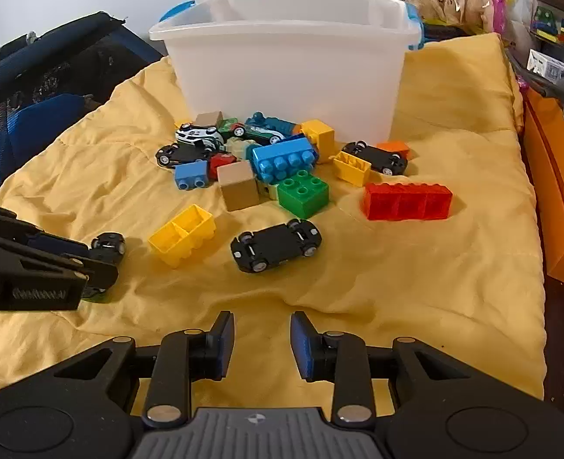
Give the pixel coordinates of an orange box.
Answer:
(561,194)

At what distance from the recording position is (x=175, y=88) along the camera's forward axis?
0.45m

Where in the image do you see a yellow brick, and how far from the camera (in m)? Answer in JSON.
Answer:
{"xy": [183, 236], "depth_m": 0.241}

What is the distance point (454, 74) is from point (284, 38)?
281mm

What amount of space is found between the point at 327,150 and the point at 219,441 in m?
0.29

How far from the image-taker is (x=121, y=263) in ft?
0.79

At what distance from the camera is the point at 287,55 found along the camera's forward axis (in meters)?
0.27

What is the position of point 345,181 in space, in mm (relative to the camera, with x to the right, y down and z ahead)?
(58, -44, 291)

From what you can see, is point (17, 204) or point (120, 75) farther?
point (120, 75)

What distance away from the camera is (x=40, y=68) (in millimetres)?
443

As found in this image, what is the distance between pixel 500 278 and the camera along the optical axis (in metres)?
0.21

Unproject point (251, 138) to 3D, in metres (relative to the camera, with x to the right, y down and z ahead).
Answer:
(-0.030, -0.092, 0.318)

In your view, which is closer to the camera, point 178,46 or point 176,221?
point 176,221

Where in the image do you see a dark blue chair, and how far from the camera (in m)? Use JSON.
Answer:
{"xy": [26, 94], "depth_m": 0.858}

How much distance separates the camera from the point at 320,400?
16.2 cm

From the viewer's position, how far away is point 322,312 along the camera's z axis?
203 mm

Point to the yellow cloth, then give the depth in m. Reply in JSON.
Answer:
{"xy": [418, 290], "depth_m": 0.208}

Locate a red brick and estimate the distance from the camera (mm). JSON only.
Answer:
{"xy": [408, 202], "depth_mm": 246}

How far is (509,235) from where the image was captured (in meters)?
0.23

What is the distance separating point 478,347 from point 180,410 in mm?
191

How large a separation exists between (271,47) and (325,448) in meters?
0.30

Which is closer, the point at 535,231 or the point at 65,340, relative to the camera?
the point at 65,340

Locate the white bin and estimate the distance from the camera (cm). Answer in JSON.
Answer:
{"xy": [287, 64], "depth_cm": 28.2}
